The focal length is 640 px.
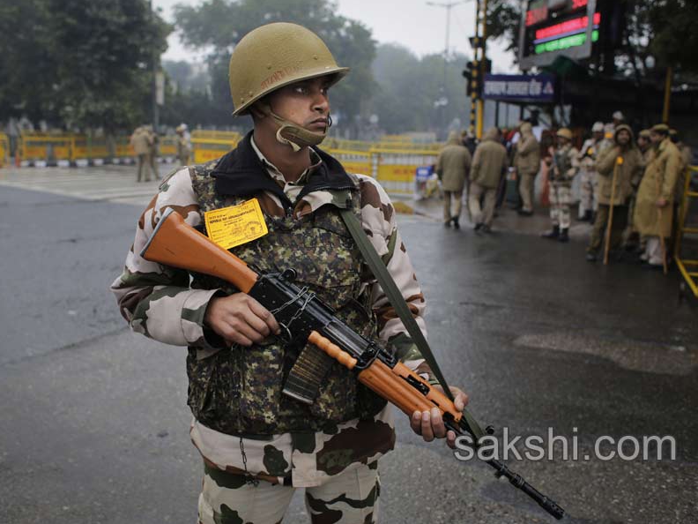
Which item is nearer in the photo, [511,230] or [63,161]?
[511,230]

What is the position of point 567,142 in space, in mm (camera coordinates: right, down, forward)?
(3660, -2007, 10912)

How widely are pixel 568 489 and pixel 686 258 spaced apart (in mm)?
7091

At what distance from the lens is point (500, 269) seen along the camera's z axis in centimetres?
811

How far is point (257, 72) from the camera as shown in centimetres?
171

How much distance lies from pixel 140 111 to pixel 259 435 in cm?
2913

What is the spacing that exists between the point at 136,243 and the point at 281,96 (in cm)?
57

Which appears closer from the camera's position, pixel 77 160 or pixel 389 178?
pixel 389 178

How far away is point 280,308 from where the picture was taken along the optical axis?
5.31 feet

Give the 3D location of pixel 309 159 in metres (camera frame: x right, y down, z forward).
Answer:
(-0.11, -0.29, 1.82)

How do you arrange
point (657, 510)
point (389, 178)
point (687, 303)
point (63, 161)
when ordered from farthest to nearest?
point (63, 161), point (389, 178), point (687, 303), point (657, 510)

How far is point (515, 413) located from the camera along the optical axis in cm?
385

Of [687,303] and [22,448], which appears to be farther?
[687,303]

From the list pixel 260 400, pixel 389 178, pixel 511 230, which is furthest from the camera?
pixel 389 178

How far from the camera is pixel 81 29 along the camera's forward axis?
25.9 metres

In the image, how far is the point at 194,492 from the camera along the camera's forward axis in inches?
115

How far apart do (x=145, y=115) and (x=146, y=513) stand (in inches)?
1184

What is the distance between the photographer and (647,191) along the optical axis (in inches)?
321

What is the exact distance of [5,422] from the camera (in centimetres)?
348

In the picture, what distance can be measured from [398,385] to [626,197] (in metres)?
7.83

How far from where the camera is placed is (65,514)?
270 cm

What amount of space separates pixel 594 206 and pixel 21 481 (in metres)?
11.9

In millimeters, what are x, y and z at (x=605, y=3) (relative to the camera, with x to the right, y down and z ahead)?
(6261, -6313, 15928)
